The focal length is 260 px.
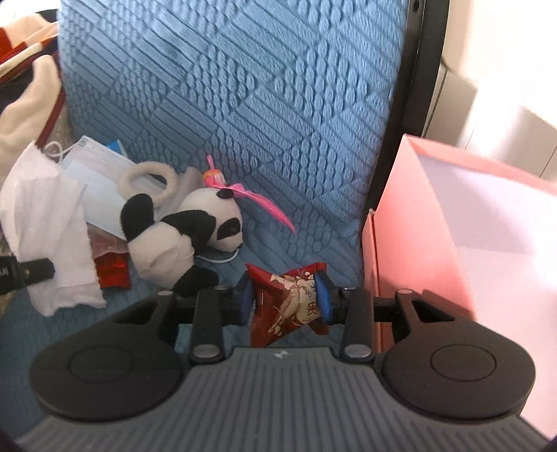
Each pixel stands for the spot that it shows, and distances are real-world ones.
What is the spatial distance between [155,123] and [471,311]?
0.962ft

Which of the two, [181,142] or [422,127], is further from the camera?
[181,142]

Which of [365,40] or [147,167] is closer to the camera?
[365,40]

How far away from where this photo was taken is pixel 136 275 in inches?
8.33

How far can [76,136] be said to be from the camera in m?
0.24

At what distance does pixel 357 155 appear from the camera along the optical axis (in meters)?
0.21

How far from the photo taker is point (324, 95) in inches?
7.48

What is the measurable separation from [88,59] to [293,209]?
0.29 m

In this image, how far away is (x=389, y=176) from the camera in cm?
21.8

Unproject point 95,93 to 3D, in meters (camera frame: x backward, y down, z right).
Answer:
(-0.206, -0.133, -0.207)

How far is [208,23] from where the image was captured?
6.33 inches

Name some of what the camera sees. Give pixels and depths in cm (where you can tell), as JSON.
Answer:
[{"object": "pink feathery ornament", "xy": [257, 198], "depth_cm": 22.6}, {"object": "cream fuzzy ring", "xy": [146, 177]}, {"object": "dark red snack packet", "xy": [288, 302], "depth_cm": 12.6}, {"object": "pale blue face mask", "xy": [101, 173], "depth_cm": 22.8}, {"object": "blue quilted seat cushion", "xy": [243, 104], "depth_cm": 21.0}]

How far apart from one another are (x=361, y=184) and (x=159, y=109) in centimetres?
21.1

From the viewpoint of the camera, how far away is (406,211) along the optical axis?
0.533ft

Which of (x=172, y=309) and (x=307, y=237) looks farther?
(x=307, y=237)

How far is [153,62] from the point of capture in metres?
0.19

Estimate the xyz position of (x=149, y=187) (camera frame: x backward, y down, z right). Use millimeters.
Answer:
(-256, -28, -147)

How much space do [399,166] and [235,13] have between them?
17.8cm
